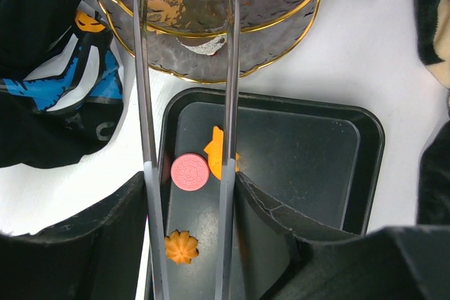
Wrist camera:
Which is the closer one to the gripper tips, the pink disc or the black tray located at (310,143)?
The pink disc
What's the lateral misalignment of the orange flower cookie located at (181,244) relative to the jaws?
Left 12 mm
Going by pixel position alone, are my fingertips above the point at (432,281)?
Yes
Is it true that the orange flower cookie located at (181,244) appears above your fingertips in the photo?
No
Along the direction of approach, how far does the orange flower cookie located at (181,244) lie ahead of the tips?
40 mm
